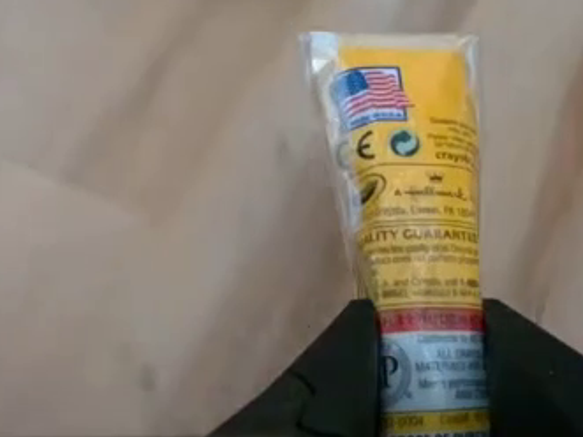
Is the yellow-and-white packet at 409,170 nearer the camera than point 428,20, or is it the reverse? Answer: The yellow-and-white packet at 409,170
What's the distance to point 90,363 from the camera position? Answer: ~130mm
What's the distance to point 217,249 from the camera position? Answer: ~141mm
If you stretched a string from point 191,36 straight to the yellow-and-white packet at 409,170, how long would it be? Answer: ~100mm
